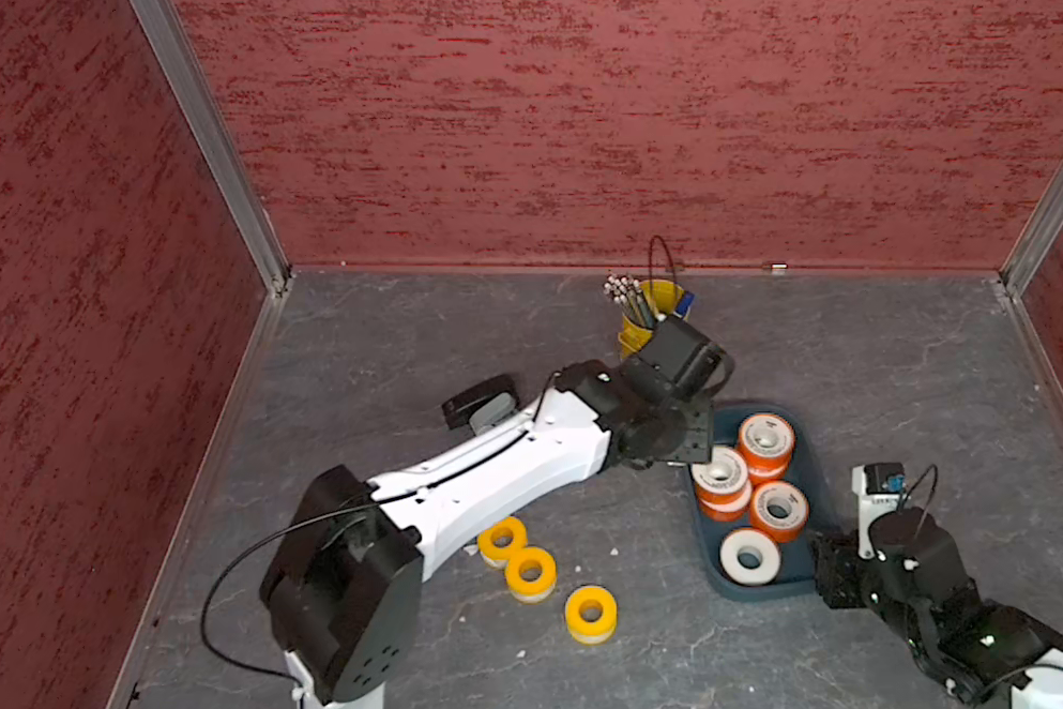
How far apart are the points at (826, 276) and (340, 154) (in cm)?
76.6
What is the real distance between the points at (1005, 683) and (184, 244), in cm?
103.7
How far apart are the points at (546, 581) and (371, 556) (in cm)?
46.4
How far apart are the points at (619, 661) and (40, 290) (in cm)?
70.2
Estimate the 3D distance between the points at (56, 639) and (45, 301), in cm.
34.2
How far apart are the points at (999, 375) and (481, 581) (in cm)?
78.1
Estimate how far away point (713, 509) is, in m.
0.946
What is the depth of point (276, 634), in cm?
52.3
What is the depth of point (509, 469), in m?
0.539
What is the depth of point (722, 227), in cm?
120.2
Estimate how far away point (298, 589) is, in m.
0.494
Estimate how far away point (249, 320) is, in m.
1.209
